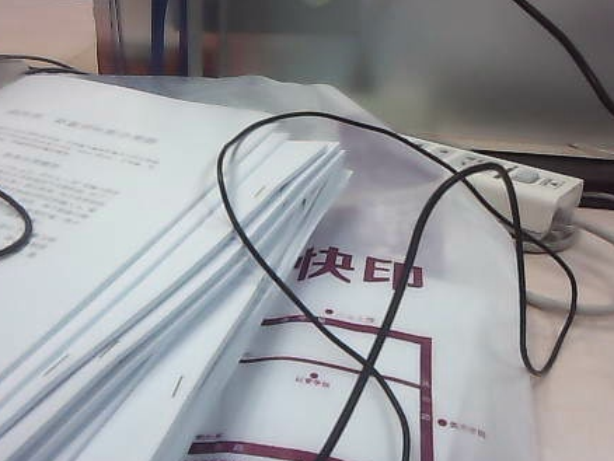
**Question:** The white power strip at <526, 188> and the surface at <209, 48>: which one is nearer to the camera? Use a full sentence.
**Answer:** Checking the white power strip at <526, 188> against the surface at <209, 48>, the one with less depth is the white power strip at <526, 188>.

**Question:** The surface at <49, 102> vs the surface at <321, 436>: is the first one nearer the camera? Yes or no?
**Answer:** no

**Question:** How far is the surface at <489, 107> from me, looking through this camera? Round it. Use a full sentence.
**Answer:** From where the picture was taken, the surface at <489, 107> is about 26 inches away.

**Question:** Distance between the surface at <209, 48> and the white power strip at <526, 188> please
Round it. Use a full sentence.
**Answer:** Measured point to point, the surface at <209, 48> and the white power strip at <526, 188> are 13 inches apart.

**Question:** Can you see whether the surface at <96, 109> or the surface at <159, 67> is farther from the camera? Use a full sentence.
**Answer:** For the surface at <96, 109> versus the surface at <159, 67>, the deeper object is the surface at <159, 67>.

**Question:** Range to the surface at <189, 0>? Round it. Use a full sentence.
**Answer:** The surface at <189, 0> sits 21 inches from the camera.

**Question:** distance the surface at <321, 436> and the surface at <489, 107>
Round it. Reply in plain English.
**Answer:** Straight-line distance, the surface at <321, 436> to the surface at <489, 107>: 19 inches.

